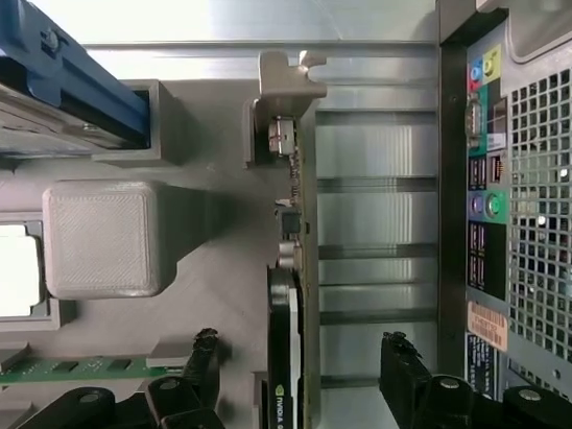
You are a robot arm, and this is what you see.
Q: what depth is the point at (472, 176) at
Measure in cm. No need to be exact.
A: 22 cm
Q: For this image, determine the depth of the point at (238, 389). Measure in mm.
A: 241 mm
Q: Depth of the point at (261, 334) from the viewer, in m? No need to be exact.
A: 0.24 m
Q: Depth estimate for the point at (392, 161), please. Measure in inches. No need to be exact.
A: 10 in
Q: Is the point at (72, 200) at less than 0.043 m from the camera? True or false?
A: false
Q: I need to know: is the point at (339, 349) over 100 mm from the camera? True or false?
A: true
